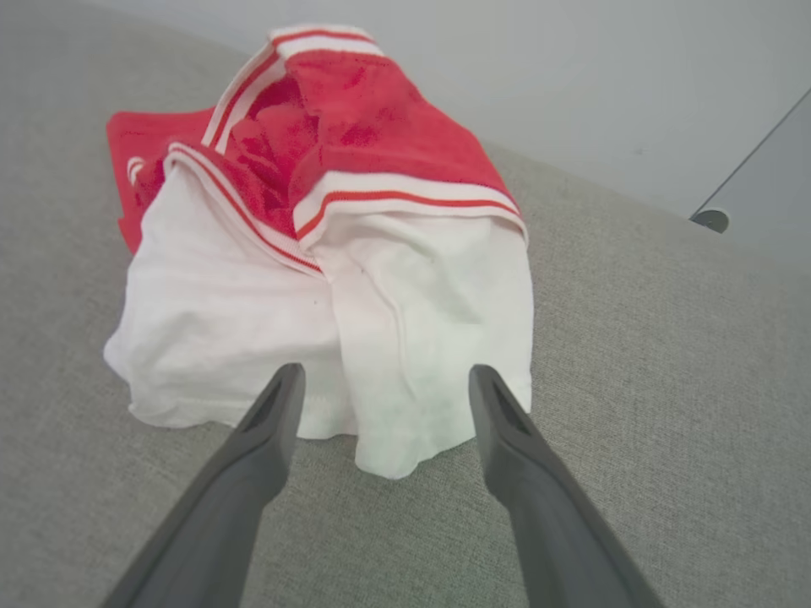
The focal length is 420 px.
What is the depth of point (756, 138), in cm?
41.9
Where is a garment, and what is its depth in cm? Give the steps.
Location: (323, 225)
Opposite edges: (132, 249), (525, 253)
Apparent size = sqrt((525 - 132)**2 + (253 - 249)**2) = 393 px
Real size ~ 16.1 cm
Distance = focal length * real size / apparent size = 420 * 16.1 / 393 = 17.2 cm
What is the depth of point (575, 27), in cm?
40.9
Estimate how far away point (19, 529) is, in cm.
14.7
